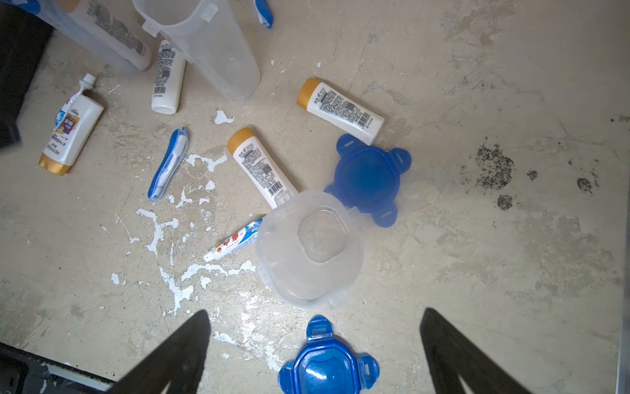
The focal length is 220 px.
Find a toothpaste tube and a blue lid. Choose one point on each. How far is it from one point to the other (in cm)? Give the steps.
Toothpaste tube: at (246, 237), depth ≈ 29.9 cm
Blue lid: at (368, 171), depth ≈ 29.9 cm
Gap in the image plane ≈ 18.5 cm
Depth gap = 29.9 - 29.9 = 0.0 cm
Distance = sqrt(gap in the image plane^2 + depth gap^2) = sqrt(18.5^2 + 0.0^2) = 18.5 cm
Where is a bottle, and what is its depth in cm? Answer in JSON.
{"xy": [171, 60], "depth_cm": 32.9}
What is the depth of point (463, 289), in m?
0.279
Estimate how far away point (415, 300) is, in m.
0.283
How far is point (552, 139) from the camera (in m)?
0.287
